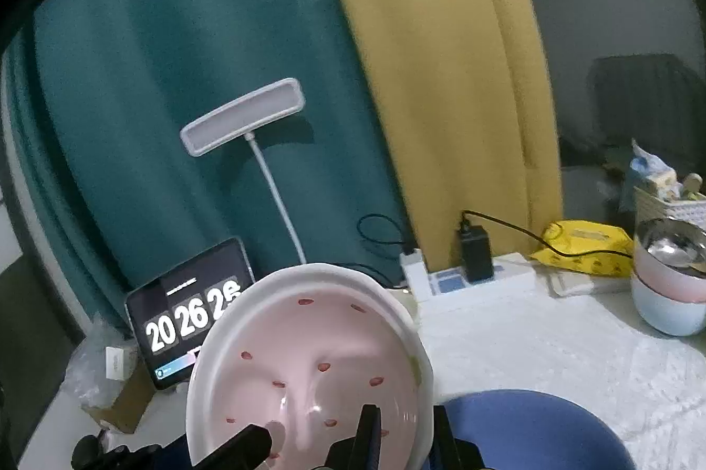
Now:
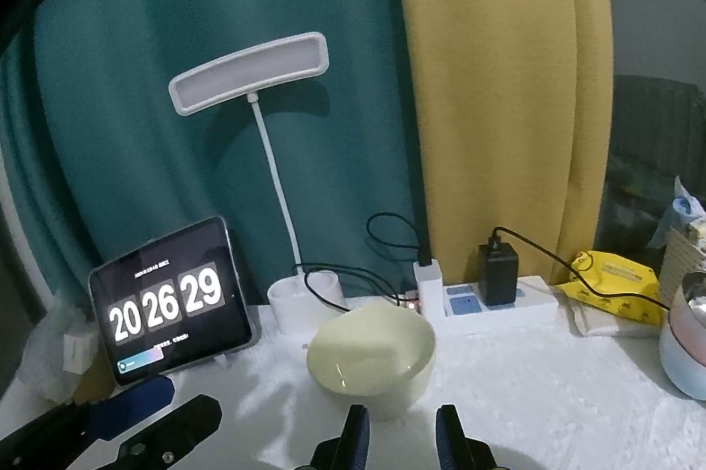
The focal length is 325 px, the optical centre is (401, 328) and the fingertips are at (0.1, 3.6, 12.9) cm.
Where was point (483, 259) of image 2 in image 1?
[459, 242]
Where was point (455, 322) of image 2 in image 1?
[442, 300]
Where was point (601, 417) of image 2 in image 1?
[580, 361]
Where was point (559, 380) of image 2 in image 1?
[539, 336]
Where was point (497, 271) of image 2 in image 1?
[472, 250]
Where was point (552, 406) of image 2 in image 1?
[533, 357]
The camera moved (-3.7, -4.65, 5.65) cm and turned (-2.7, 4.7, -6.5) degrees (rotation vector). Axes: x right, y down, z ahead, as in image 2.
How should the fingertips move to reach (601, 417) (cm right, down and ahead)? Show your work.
Same point in image 1: (580, 361)
Lens distortion: too large to triangulate
Estimated depth: about 26.7 cm
Right of the camera: about 19.7 cm
Down from the camera: about 8.8 cm
Offset = (right, down, depth) - fingertips = (19.7, 8.8, 26.7) - (0.1, 3.6, 12.9) = (19.6, 5.2, 13.8) cm
Between the fingers? no
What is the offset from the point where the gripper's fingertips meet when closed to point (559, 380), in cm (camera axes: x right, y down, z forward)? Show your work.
Same point in image 1: (539, 336)
Lens distortion: too large to triangulate
Estimated depth: about 31.2 cm
Right of the camera: about 16.6 cm
Down from the camera: about 5.5 cm
Offset = (right, down, depth) - fingertips = (16.6, 5.5, 31.2) - (0.1, 3.6, 12.9) = (16.5, 1.9, 18.3) cm
Between the fingers? no
